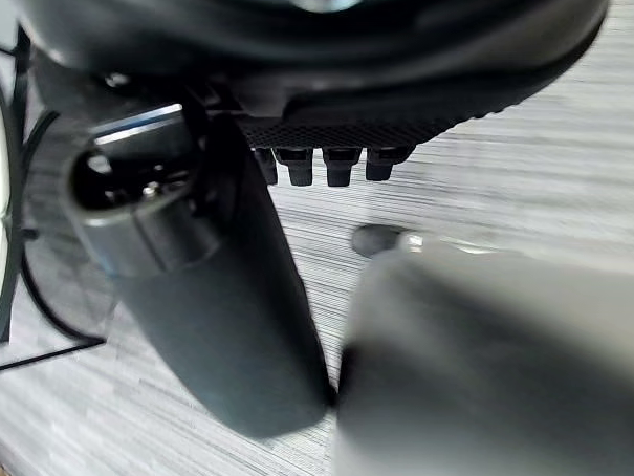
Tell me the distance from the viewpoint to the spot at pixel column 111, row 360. 900 millimetres, roughly.
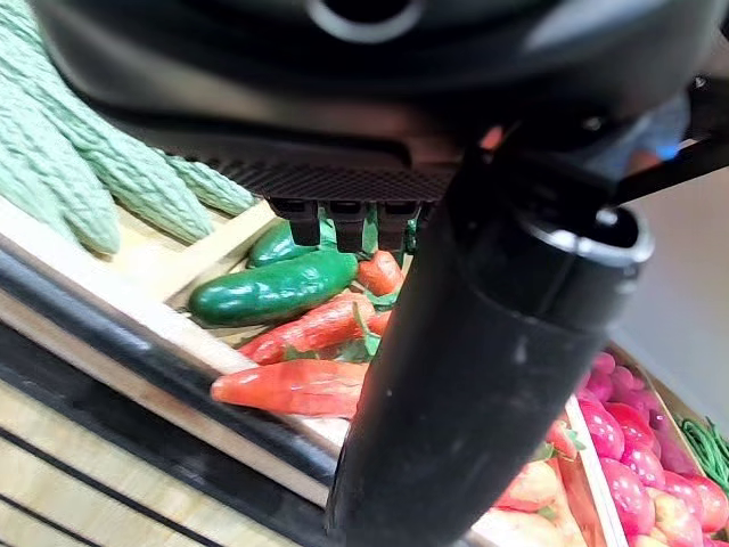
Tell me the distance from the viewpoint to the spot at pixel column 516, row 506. 248 millimetres, roughly.
